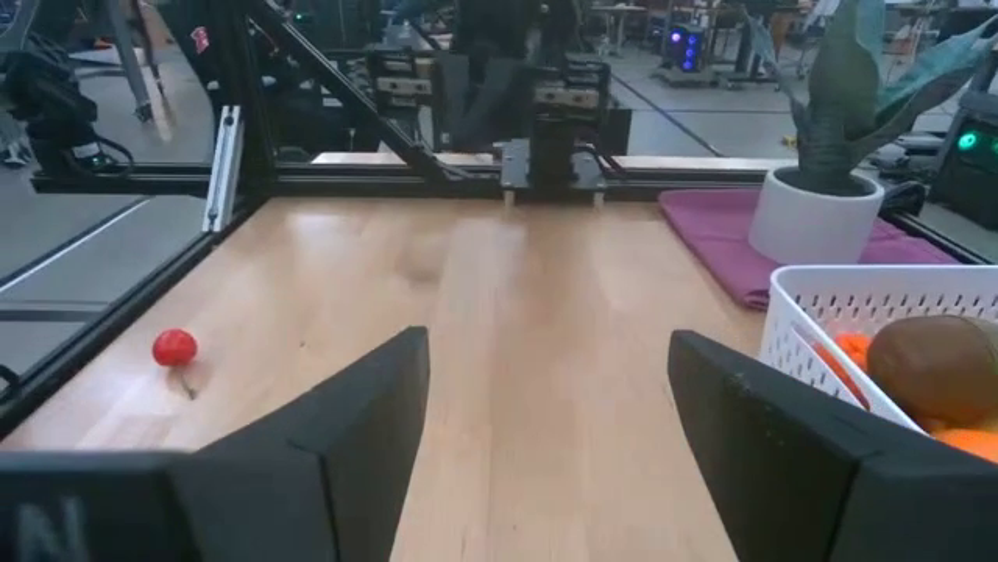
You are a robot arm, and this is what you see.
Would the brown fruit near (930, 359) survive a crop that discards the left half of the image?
yes
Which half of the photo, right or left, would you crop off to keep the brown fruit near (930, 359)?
left
